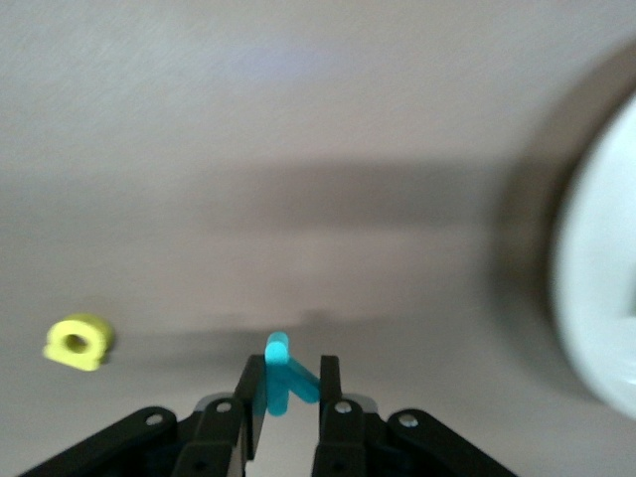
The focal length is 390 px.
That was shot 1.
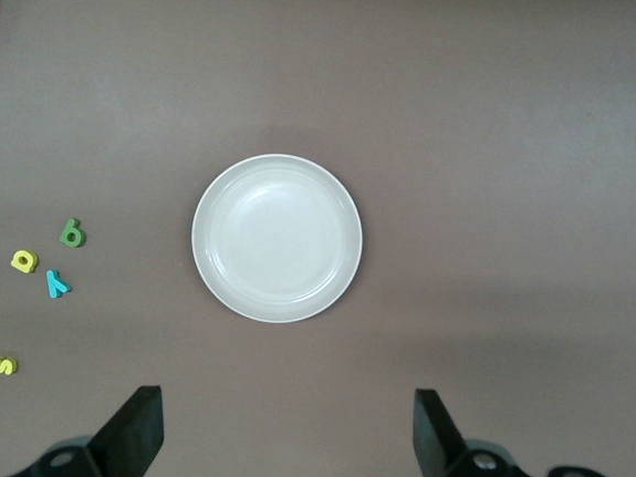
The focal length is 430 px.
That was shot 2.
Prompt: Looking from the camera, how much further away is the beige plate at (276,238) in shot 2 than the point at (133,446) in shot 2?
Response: Roughly 39.5 cm

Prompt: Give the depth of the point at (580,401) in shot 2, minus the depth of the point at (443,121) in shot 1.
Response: 37.2 cm

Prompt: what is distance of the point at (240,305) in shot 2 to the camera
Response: Roughly 51.8 cm

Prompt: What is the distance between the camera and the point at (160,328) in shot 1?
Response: Roughly 18.9 cm

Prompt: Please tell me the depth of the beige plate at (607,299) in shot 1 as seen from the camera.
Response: Roughly 18.8 cm

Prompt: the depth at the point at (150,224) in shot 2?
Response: Roughly 52.6 cm

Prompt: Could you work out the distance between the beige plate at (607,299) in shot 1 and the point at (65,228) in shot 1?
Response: Roughly 25.9 cm

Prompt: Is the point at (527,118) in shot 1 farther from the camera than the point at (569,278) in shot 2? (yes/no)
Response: No

